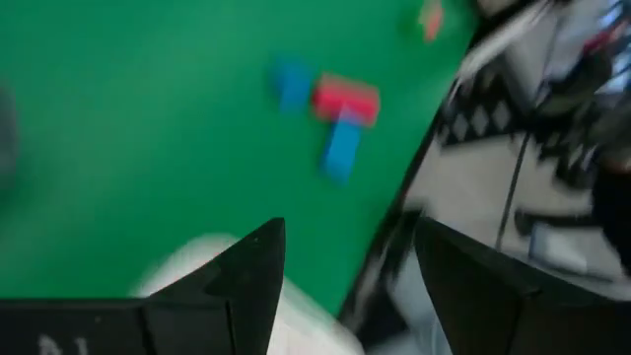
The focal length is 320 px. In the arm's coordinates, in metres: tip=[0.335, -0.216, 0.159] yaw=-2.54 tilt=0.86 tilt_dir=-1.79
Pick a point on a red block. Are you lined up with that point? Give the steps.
Red block: pixel (340, 93)
Going straight down, the gripper lands at: (185, 239)
Gap right in the picture ≈ 0.127 m
Gap up in the picture ≈ 0.143 m
Picture right, in the arm's axes = (cos(yaw), sin(yaw)) = (cos(-2.54), sin(-2.54)) = (-0.824, -0.566)
Picture up, in the arm's axes = (-sin(yaw), cos(yaw)) = (0.566, -0.824)
Move = gap right × picture right + gap up × picture up = 0.127 × (-0.824, -0.566) + 0.143 × (0.566, -0.824) = (-0.024, -0.190) m
New position = tip + move = (0.335, -0.216) + (-0.024, -0.190) = (0.311, -0.406) m
Distance to move = √((-0.024)² + (-0.190)²) = 0.192 m
Lined up (within 0.02 m)? 0.192 ≥ 0.02, so no
